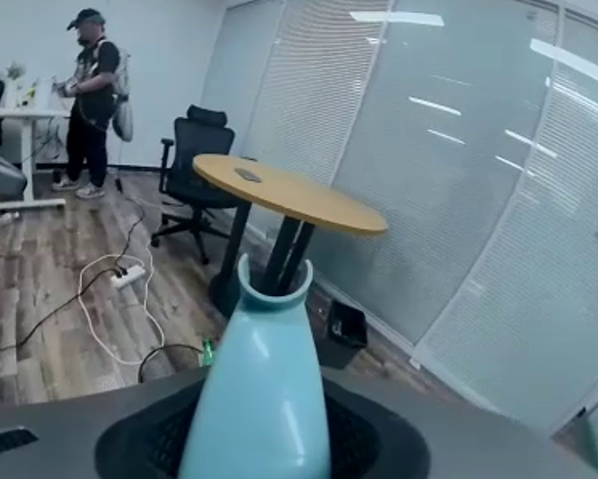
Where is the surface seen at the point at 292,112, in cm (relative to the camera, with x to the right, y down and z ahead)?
(-3.6, -104.6, 188.2)

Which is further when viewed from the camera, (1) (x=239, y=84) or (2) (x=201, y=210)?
(1) (x=239, y=84)

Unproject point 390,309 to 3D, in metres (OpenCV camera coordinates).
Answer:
(0.621, 0.470, 1.577)

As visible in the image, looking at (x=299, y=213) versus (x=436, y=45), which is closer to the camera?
(x=299, y=213)

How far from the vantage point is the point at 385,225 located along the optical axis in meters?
1.103

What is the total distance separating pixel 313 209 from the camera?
0.870m

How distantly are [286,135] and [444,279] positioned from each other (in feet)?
5.206

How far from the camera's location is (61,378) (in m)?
0.550

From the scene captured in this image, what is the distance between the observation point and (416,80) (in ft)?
4.284

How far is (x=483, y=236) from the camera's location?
47.71 inches

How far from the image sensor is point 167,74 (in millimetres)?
2267

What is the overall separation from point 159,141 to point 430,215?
301.8 cm

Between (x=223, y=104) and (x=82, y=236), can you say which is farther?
(x=223, y=104)

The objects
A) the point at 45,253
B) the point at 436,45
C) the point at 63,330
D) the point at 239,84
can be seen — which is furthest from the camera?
the point at 239,84

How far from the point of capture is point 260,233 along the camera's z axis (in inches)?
88.65

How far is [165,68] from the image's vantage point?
2215mm

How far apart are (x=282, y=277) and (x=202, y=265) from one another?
0.551 m

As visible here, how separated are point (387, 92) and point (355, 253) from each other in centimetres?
110.7

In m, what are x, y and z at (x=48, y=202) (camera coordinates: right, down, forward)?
(-1.863, -0.294, 1.263)

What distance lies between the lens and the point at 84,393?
1.843ft

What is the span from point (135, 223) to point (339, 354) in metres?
1.709

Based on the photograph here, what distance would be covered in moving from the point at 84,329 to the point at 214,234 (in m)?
1.146

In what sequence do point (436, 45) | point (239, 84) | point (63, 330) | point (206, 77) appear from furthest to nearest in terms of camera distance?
point (206, 77) > point (239, 84) > point (436, 45) > point (63, 330)
